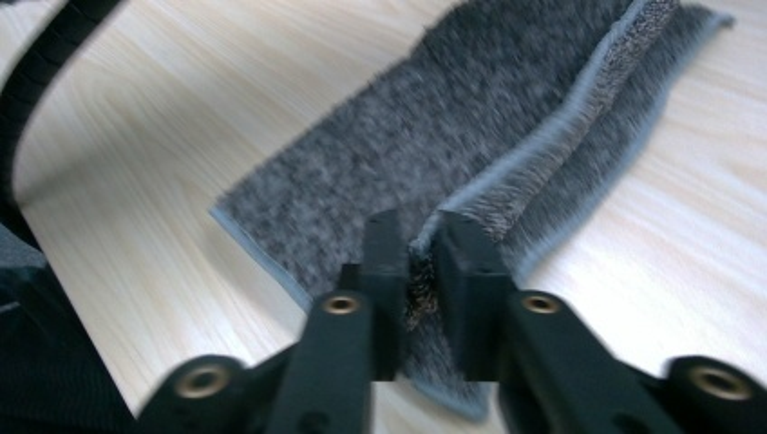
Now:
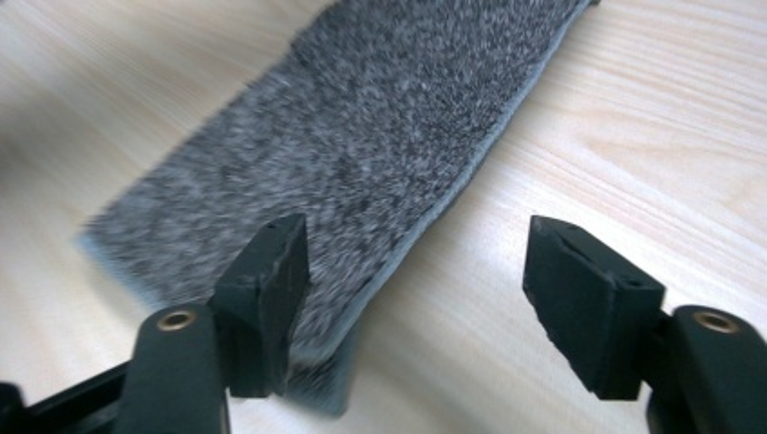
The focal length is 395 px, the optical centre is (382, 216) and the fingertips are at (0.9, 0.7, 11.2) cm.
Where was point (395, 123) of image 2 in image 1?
[530, 128]
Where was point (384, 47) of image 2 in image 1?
[512, 51]
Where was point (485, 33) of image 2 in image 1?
[613, 46]
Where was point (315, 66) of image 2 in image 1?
[445, 63]
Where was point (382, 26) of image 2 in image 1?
[513, 30]
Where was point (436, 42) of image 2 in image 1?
[568, 51]
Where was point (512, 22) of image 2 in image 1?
[642, 36]
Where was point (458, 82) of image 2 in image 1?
[588, 94]
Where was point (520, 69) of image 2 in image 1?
[653, 85]
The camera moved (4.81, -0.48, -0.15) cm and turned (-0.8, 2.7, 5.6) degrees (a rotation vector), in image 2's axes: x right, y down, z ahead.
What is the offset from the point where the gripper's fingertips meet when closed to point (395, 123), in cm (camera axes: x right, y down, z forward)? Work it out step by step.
In image 1: (530, 128)
Lens distortion: small
Without the rotation = (530, 128) rotated by (0.8, -2.7, -5.6) degrees = (500, 111)
Parallax in x = 500 − 395 = 105 px
Pixels from centre = 500 − 382 = 118 px
Depth = (focal length × move right − pixels from centre × move ahead) ÷ parallax = (395 × 4.81 − 118 × (-0.15)) ÷ 105 = (1899.95 − (-17.7)) ÷ 105 = 1917.65 ÷ 105 = 18.3 cm
Right of the camera = (x − centre x) × depth ÷ focal length = (395 − 382) × 18.3 ÷ 395 = 0.6 cm
Down from the camera = (y − centre y) × depth ÷ focal length = (123 − 216) × 18.3 ÷ 395 = -4.3 cm
From the fingertips = (right, down, depth) − fingertips = (0.6, -4.3, 18.3) − (0.9, 0.7, 11.2) = (-0.3, -5.0, 7.1) cm
Would the fingertips close on that exact spot? no
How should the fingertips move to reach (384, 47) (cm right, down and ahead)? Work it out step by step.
In image 1: (512, 51)
Lens distortion: small
Without the rotation = (512, 51) rotated by (0.8, -2.7, -5.6) degrees = (476, 36)
Parallax in x = 476 − 384 = 92 px
Pixels from centre = 476 − 382 = 94 px
Depth = (focal length × move right − pixels from centre × move ahead) ÷ parallax = (395 × 4.81 − 94 × (-0.15)) ÷ 92 = (1899.95 − (-14.1)) ÷ 92 = 1914.05 ÷ 92 = 20.8 cm
Right of the camera = (x − centre x) × depth ÷ focal length = (384 − 382) × 20.8 ÷ 395 = 0.1 cm
Down from the camera = (y − centre y) × depth ÷ focal length = (47 − 216) × 20.8 ÷ 395 = -8.9 cm
From the fingertips = (right, down, depth) − fingertips = (0.1, -8.9, 20.8) − (0.9, 0.7, 11.2) = (-0.8, -9.6, 9.6) cm
Would the fingertips close on that exact spot? no
